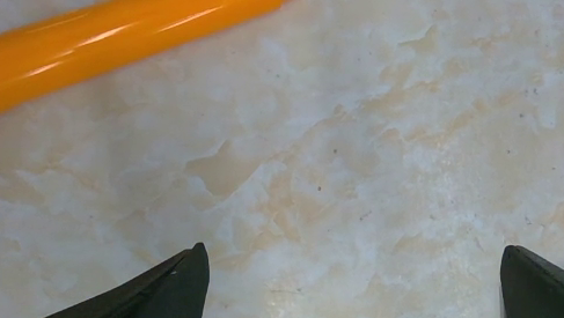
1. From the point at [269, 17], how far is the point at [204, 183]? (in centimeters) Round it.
Roughly 11 centimeters.
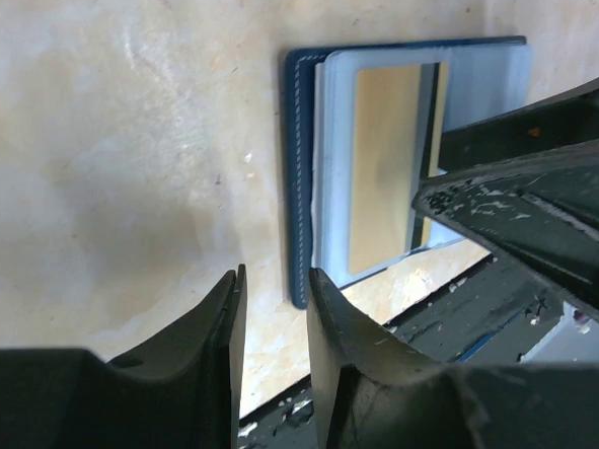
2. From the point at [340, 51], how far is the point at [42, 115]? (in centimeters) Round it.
Roughly 10 centimeters.
